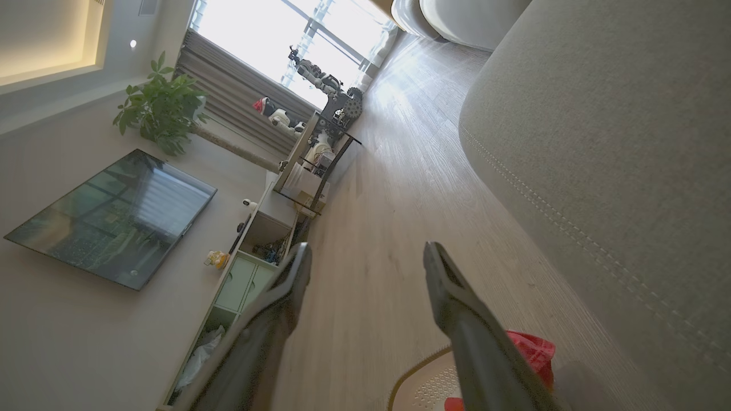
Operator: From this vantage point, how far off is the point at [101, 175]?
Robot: 80.3 inches.
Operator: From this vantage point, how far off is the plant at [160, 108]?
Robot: 103.9 inches.
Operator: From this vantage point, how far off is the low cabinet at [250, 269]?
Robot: 73.5 inches.
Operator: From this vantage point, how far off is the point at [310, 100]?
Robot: 142.4 inches.
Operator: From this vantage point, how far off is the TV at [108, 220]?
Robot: 72.3 inches.
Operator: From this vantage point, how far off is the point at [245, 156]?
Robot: 115.8 inches.
